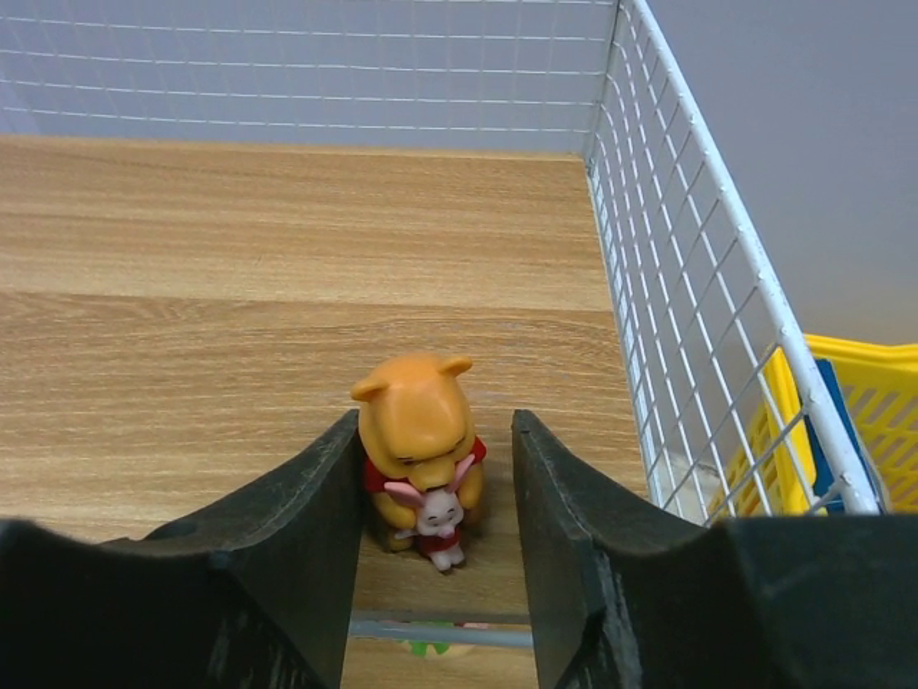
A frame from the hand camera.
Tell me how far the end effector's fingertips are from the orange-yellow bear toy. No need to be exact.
Around 4 cm.

